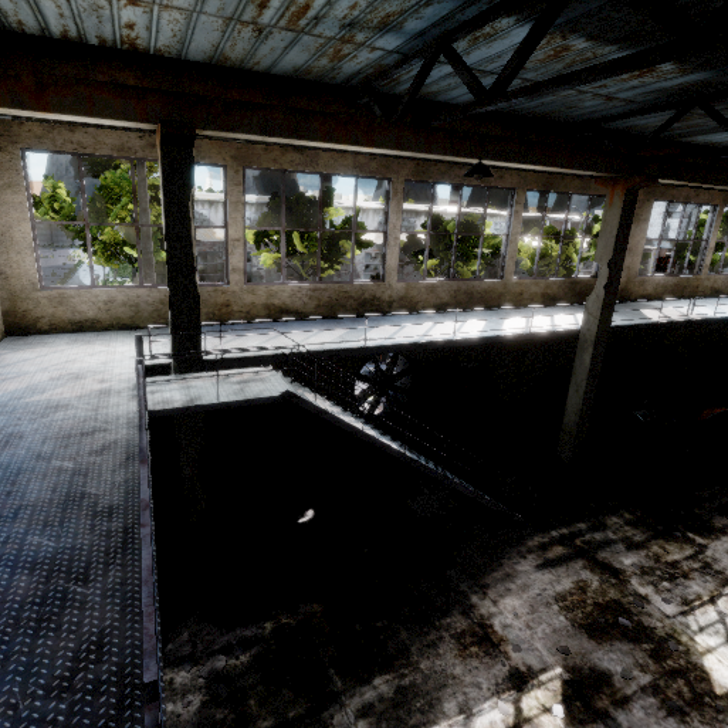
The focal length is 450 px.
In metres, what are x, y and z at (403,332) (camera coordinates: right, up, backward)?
(0.90, 0.77, -10.76)

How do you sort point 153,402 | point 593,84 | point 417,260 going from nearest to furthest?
point 153,402 < point 593,84 < point 417,260

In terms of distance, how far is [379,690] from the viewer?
22.7 feet

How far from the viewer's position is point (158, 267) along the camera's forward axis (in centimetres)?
3305

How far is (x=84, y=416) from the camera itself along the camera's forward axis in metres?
5.66

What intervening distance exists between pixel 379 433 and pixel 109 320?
6.18 m

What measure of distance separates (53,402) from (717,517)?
47.1 ft

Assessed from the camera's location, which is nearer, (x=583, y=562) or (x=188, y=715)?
(x=188, y=715)

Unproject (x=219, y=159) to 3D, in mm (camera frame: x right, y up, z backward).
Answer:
(-3121, 4394, -9342)

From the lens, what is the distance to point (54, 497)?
4110mm

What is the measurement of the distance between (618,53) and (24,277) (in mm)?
11716

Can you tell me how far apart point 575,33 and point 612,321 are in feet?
25.3

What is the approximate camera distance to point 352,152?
10.5m

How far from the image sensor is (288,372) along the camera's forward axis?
1163 centimetres

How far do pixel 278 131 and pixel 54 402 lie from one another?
516cm

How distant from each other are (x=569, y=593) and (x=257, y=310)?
871 centimetres

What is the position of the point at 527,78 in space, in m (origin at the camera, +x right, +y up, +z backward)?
(3.36, 5.97, -9.39)

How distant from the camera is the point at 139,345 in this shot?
22.3 feet

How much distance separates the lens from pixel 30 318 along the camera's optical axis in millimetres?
8712

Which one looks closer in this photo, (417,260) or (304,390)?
(304,390)

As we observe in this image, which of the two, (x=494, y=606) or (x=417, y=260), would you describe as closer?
(x=494, y=606)

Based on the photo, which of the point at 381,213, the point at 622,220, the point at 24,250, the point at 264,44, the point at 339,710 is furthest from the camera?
the point at 381,213

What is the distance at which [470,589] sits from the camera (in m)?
8.89
